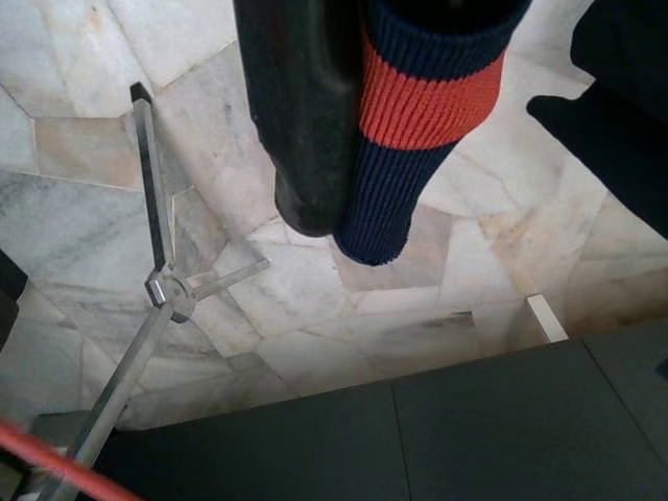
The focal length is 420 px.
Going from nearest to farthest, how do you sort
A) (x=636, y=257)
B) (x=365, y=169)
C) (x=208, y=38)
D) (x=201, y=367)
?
(x=365, y=169) < (x=208, y=38) < (x=636, y=257) < (x=201, y=367)

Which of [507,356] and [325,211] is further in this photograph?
[507,356]

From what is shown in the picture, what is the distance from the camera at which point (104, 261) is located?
36.28 inches

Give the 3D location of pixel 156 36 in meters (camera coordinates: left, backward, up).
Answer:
(0.280, -0.659, 0.354)

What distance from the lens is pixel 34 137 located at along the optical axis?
754mm

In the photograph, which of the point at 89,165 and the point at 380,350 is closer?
the point at 89,165

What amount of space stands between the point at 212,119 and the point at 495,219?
1.961ft

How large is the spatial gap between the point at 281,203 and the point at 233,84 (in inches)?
27.29

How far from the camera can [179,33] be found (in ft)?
2.15

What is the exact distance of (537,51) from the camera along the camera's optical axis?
672 millimetres

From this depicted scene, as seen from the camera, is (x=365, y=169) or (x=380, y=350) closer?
(x=365, y=169)

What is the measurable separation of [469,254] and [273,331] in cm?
51.5

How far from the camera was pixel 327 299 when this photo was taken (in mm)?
1009

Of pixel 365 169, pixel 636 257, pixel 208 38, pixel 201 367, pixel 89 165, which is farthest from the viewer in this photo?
pixel 201 367

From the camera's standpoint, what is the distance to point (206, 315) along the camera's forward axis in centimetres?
103.1

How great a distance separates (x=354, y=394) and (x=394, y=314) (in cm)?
26.2

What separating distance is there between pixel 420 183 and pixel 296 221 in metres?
0.03

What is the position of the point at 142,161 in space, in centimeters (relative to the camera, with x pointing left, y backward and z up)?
(29.5, -64.8, 15.2)

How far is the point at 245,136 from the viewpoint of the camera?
0.76 metres

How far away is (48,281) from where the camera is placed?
3.126ft

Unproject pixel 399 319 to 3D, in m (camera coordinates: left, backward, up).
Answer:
(-0.168, -1.059, -0.154)

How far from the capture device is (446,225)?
888 millimetres

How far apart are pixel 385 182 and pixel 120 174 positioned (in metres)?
0.86
